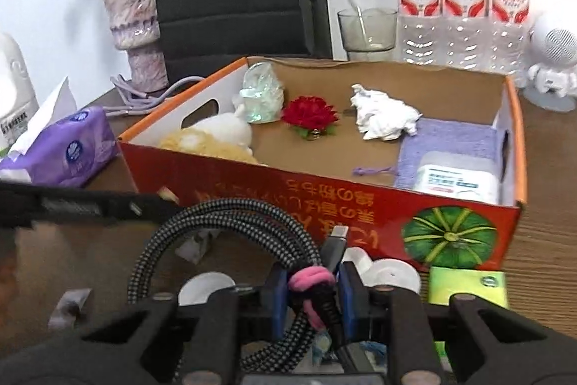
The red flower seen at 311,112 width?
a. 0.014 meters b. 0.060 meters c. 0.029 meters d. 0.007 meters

b

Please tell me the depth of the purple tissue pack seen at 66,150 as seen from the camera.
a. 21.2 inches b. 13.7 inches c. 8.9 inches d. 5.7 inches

b

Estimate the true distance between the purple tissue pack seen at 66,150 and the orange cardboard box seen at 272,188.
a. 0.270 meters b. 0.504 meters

a

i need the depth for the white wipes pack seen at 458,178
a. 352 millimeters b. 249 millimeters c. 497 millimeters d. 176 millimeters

b

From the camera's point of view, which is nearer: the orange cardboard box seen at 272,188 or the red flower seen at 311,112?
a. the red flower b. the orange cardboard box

b

